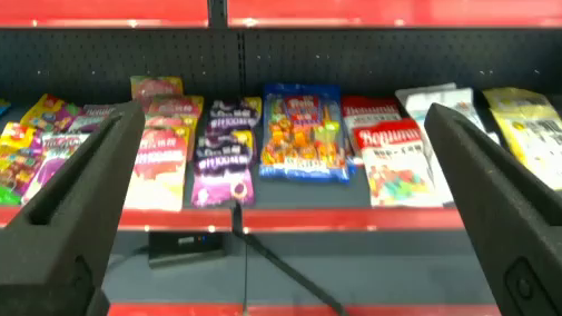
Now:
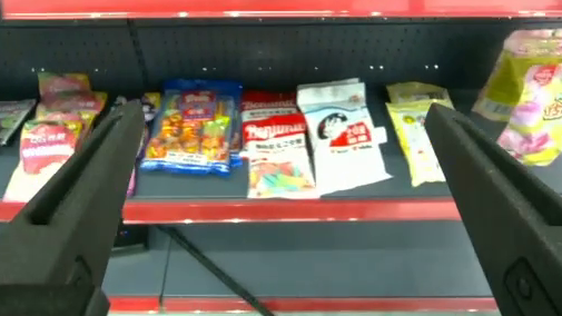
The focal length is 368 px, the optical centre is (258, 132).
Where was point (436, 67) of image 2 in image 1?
[537, 72]
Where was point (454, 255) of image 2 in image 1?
hidden
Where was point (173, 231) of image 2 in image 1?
[250, 238]
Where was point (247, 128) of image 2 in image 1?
[361, 134]
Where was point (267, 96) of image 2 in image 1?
[367, 101]
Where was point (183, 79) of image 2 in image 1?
[281, 83]
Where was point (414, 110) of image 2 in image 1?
[519, 116]
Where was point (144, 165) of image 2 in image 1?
[263, 172]
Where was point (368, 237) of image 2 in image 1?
[445, 243]
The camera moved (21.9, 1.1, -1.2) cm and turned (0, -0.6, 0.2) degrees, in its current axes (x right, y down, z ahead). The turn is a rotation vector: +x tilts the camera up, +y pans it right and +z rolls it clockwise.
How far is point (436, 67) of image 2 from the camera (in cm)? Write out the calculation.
In image 1: (537, 72)
Lens distortion: small
With the camera's turn undone = (537, 72) rotated by (0, 0.6, -0.2) degrees = (543, 71)
Shift in x = 543 − 436 = 107 px
Pixels from centre = 543 − 258 = 285 px
Depth = (focal length × move right − pixels from centre × move ahead) ÷ shift = (368 × 21.9 − 285 × (-1.2)) ÷ 107 = (8059.2 − (-342)) ÷ 107 = 8401.2 ÷ 107 = 78.5 cm
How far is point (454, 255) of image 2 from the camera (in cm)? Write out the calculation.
In image 1: hidden, so can't triangulate
Estimated depth ≈ 97.6 cm
